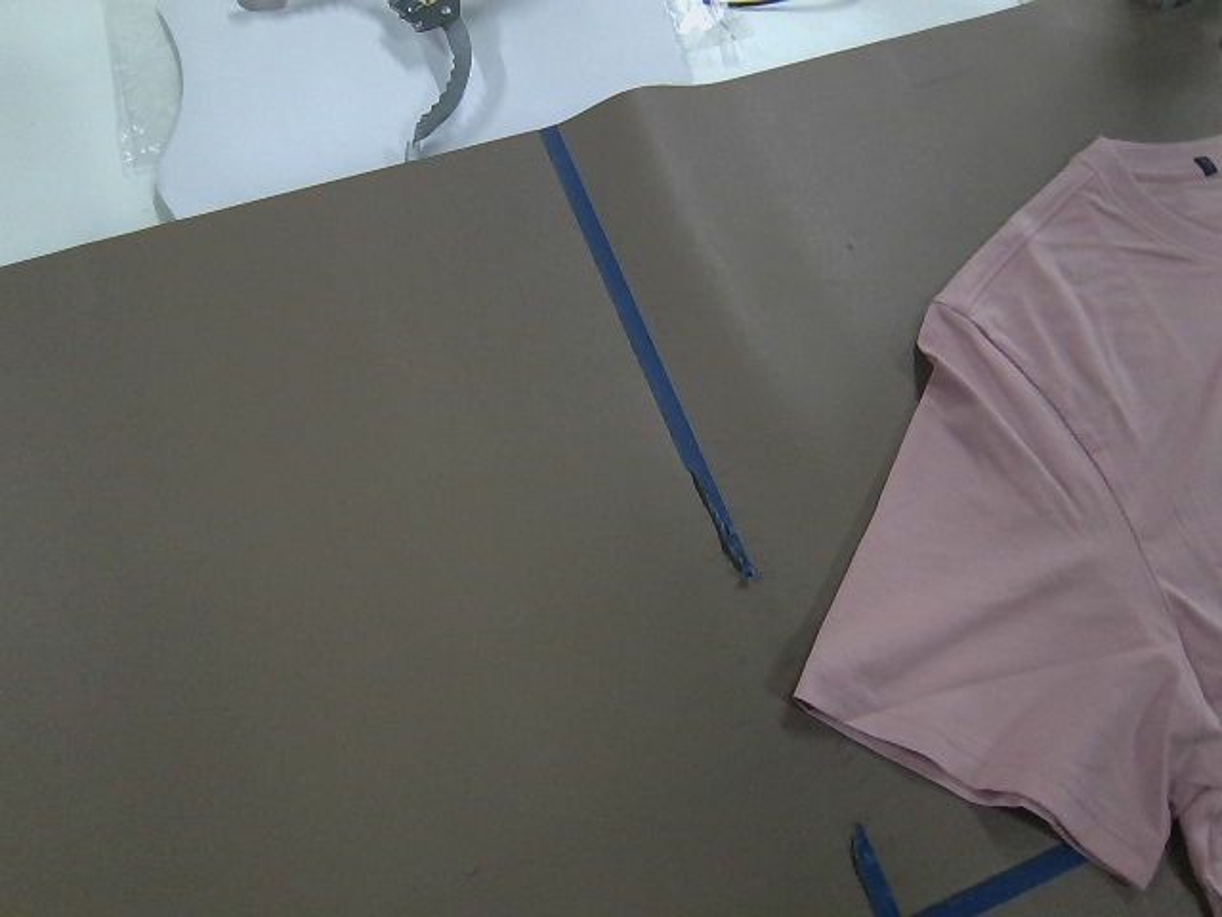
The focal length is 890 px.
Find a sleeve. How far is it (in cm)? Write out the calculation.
Pixel: (990, 650)
Edges: (867, 533), (1169, 639)
Span in the image = √((1169 − 867)² + (639 − 533)²) = 320 px
Real span ≈ 13.9 cm
Distance from the camera = focal length × real span ÷ span in the image = 890 × 13.9 ÷ 320 = 38.7 cm
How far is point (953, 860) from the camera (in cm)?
35.3
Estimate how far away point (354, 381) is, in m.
0.404
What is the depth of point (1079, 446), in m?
0.421
